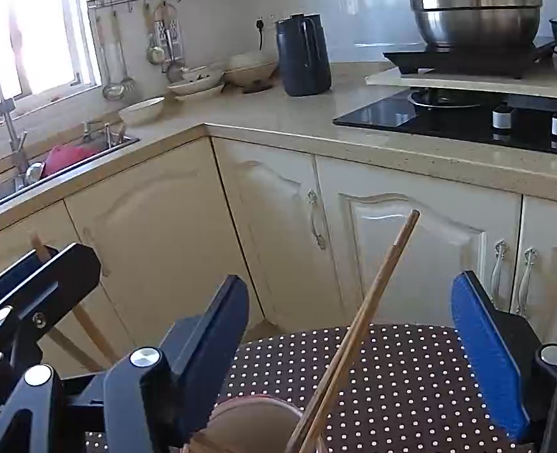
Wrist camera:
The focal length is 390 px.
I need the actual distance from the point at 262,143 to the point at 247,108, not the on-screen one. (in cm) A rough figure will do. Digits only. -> 27
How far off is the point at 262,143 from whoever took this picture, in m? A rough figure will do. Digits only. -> 0.86
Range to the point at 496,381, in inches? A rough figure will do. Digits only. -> 3
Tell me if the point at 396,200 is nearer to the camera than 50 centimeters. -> no
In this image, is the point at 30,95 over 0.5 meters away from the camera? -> yes
